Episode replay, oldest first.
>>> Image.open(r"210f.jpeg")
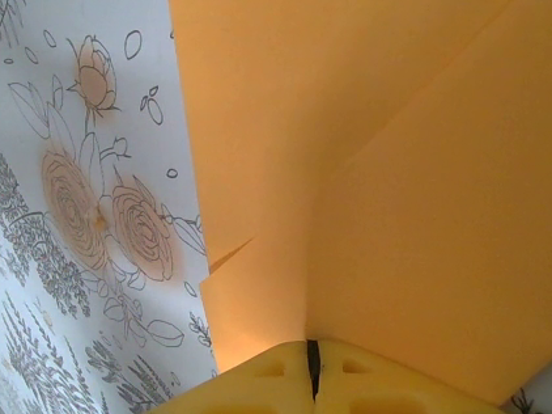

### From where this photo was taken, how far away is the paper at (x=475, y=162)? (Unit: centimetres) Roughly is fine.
Estimated at 6 centimeters.

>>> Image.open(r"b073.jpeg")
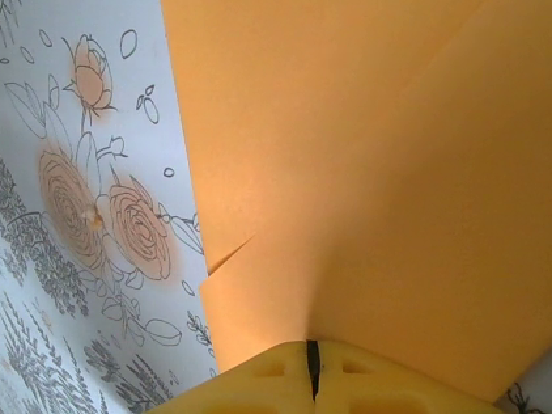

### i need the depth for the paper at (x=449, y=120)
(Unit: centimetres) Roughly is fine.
It's 6 centimeters away.

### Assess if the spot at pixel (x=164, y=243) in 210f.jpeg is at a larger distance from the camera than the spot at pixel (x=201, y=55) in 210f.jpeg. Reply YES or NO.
YES

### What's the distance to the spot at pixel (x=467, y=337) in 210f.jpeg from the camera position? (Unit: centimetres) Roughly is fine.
About 7 centimeters from the camera.

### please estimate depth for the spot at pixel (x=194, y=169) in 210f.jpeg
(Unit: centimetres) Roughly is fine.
Roughly 10 centimeters from the viewpoint.

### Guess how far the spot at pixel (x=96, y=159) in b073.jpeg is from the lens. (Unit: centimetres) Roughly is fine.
About 13 centimeters.

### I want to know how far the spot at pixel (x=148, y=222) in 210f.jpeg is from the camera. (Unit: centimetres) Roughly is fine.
Looks like 13 centimeters.

